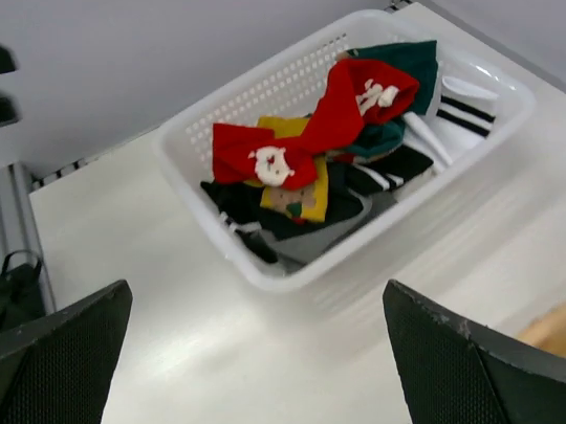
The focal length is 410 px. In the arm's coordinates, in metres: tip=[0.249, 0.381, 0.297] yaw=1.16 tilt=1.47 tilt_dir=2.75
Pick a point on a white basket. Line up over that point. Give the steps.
White basket: at (285, 86)
Going straight down, the gripper lands at: (304, 420)
Offset right in the image ~ 0.003 m
Offset up in the image ~ 0.380 m
Image right, in the arm's axes = (cos(yaw), sin(yaw)) = (cos(1.16), sin(1.16)) = (0.399, 0.917)
Image up, in the arm's axes = (-sin(yaw), cos(yaw)) = (-0.917, 0.399)
Move = offset right * image right + offset up * image up = 0.003 * (0.399, 0.917) + 0.380 * (-0.917, 0.399) = (-0.347, 0.154) m
Target = tip + move = (0.249, 0.381) + (-0.347, 0.154) = (-0.098, 0.535) m
Distance to move = sqrt((-0.347)**2 + 0.154**2) = 0.380 m
Lined up to begin with (within 0.02 m)? 0.380 >= 0.02, so no
